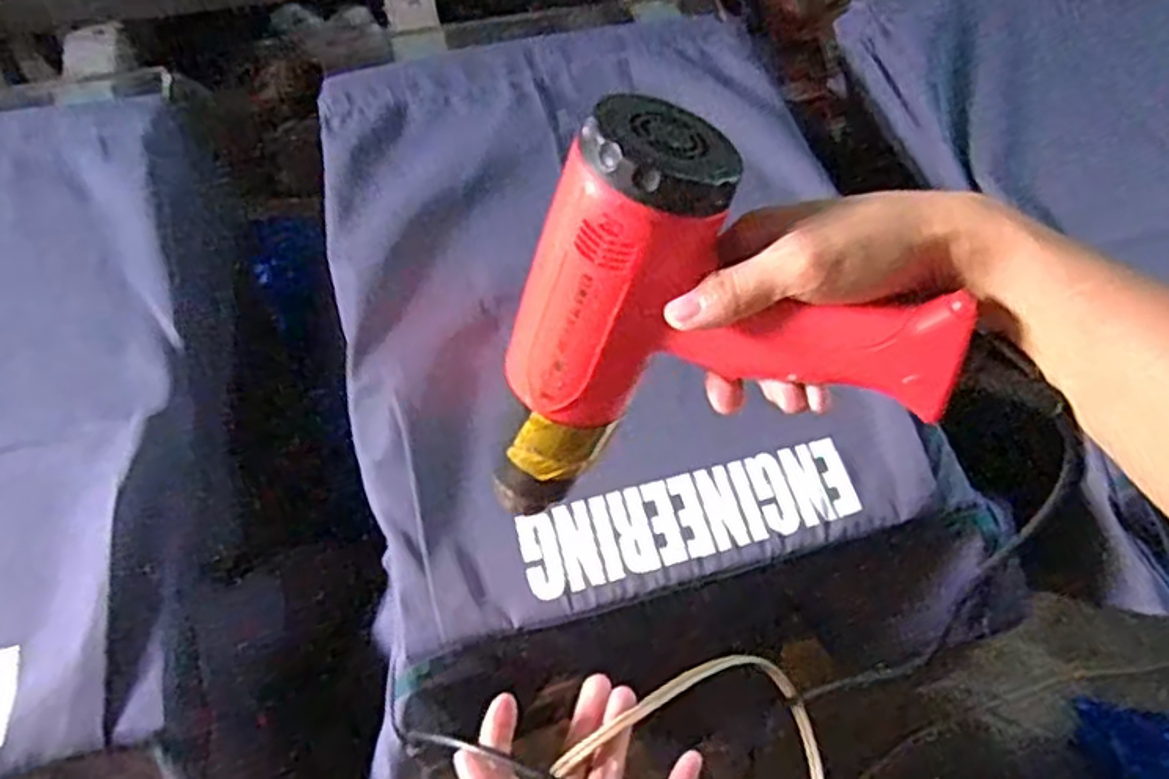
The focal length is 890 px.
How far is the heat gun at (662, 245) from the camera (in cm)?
42.0
